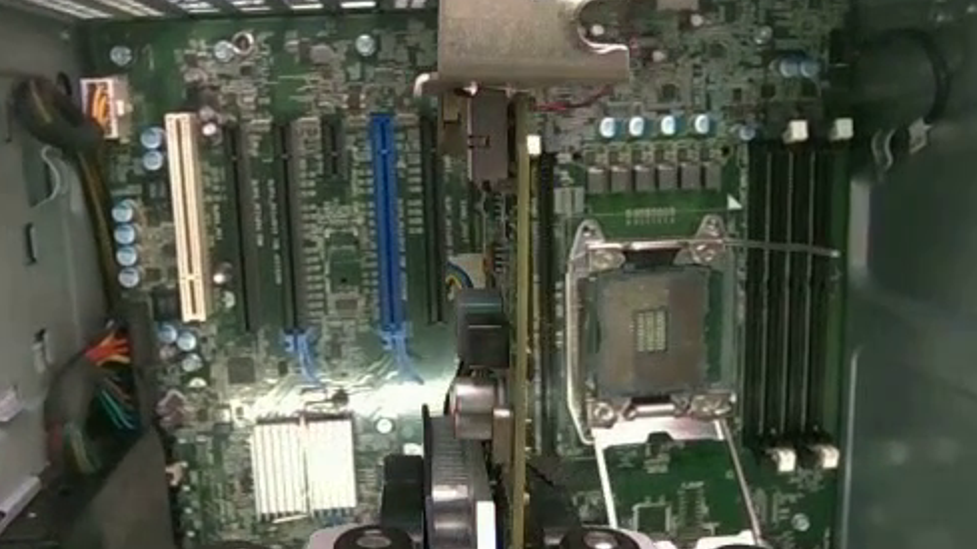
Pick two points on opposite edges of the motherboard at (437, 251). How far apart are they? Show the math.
Actual span ≈ 31.4 cm
Endpoints: (117, 249), (838, 254)
Span in the image = √((838 - 117)² + (254 - 249)²) = 721 px
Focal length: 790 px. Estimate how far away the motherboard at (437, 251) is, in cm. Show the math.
Depth = focal length × actual span / span in the image = 790 × 31.4 / 721 = 34.4 cm
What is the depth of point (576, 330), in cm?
35.0
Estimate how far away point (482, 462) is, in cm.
13.1
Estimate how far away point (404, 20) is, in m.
0.33
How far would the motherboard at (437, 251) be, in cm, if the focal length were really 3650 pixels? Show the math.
Depth = focal length × actual span / span in the image = 3650 × 31.4 / 721 = 159.0 cm
